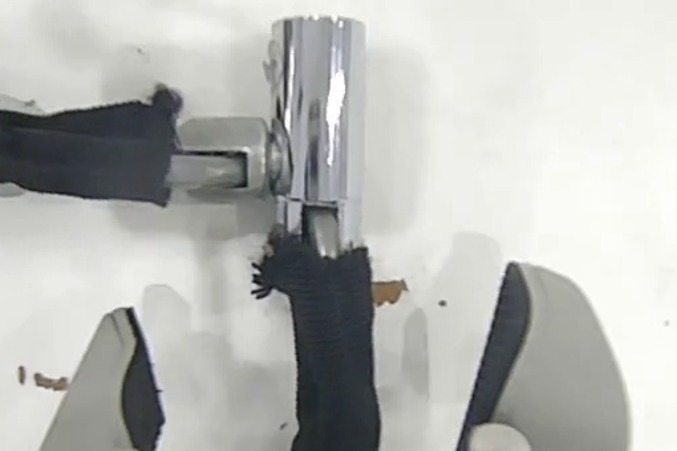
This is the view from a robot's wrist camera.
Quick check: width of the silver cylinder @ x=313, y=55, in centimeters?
approximately 1.6 centimeters
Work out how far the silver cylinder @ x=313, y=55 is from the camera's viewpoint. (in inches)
approximately 4.5 inches
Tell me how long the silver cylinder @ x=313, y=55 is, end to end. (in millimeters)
approximately 40 millimeters
